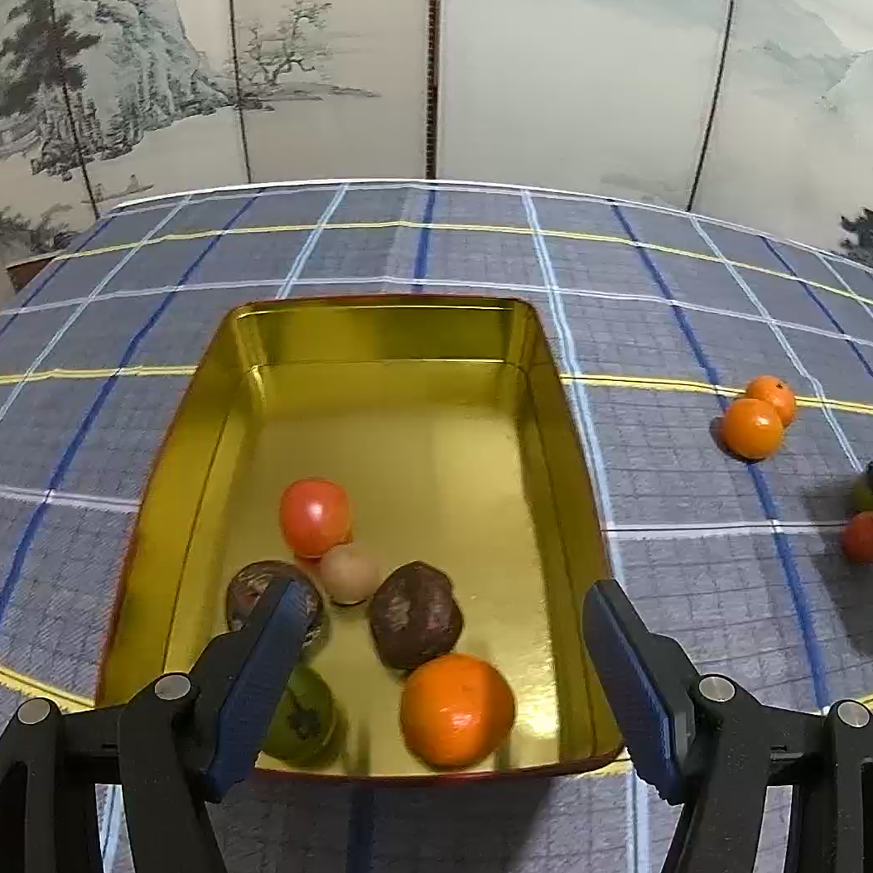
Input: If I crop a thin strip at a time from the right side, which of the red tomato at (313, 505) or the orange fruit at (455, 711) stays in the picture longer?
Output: The red tomato.
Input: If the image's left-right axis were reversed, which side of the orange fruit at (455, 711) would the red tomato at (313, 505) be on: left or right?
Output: Right.
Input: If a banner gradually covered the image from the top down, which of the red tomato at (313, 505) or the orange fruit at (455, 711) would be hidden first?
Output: The red tomato.
